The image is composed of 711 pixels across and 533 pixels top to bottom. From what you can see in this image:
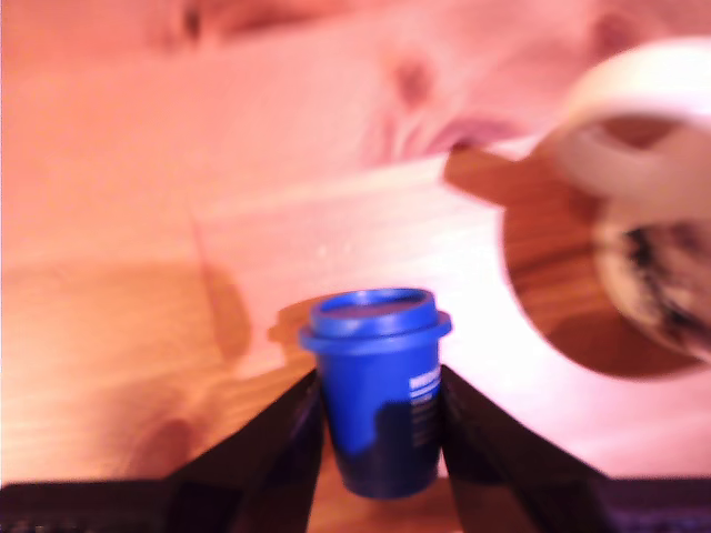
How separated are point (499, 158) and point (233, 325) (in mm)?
116

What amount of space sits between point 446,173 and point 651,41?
9.7 cm

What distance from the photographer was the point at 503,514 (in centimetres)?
7.9

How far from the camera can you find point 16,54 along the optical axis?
0.633ft

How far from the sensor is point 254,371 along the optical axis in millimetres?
178

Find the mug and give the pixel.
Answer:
[639,189]

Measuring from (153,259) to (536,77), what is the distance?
15.9cm

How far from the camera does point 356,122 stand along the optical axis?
7.49 inches

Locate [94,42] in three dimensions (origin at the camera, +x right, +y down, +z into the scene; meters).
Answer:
(-0.102, -0.088, 0.194)

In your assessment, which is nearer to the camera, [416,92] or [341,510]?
[341,510]

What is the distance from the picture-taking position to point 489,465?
0.084 meters

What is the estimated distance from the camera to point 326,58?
0.194m

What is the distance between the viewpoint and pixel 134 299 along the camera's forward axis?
0.181 m

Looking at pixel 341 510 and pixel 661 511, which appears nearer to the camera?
pixel 661 511

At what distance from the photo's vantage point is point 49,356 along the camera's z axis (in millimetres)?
178

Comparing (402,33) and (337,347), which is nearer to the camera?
(337,347)

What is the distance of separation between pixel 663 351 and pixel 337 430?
0.133 meters

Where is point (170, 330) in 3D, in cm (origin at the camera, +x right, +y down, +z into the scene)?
(-6.7, 2.1, 17.9)
